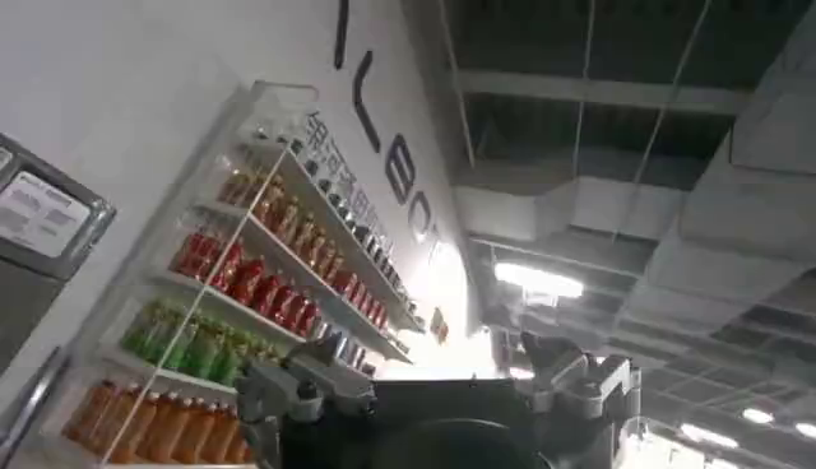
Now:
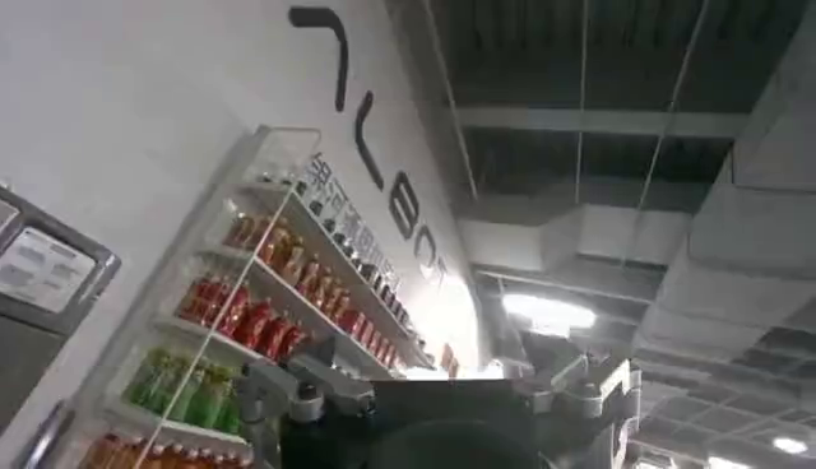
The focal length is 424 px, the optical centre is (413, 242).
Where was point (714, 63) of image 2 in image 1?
[724, 36]
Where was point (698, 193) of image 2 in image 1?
[694, 170]
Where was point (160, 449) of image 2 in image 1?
[155, 396]
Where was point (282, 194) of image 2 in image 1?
[278, 152]
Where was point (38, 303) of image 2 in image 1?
[35, 248]
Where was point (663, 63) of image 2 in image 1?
[672, 33]
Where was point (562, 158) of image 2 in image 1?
[562, 128]
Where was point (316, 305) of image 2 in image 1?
[309, 265]
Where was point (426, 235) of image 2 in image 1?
[421, 200]
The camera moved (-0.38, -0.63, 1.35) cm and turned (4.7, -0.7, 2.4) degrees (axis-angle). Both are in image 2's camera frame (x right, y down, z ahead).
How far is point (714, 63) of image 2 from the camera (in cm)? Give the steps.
Match in image 1: (724, 36)
Lens distortion: small
With the camera's turn undone = (724, 36) rotated by (-4.7, 0.7, -2.4) degrees = (712, 63)
Disparity in x = 712 - 714 = -2 px, too small to triangulate
Depth by eye: about 314.7 cm
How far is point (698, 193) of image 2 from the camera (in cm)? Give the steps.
Match in image 1: (694, 170)
Lens distortion: small
With the camera's turn undone = (694, 170) rotated by (-4.7, 0.7, -2.4) degrees = (696, 193)
Disparity in x = 696 - 698 = -2 px, too small to triangulate
Depth by eye: about 405.6 cm
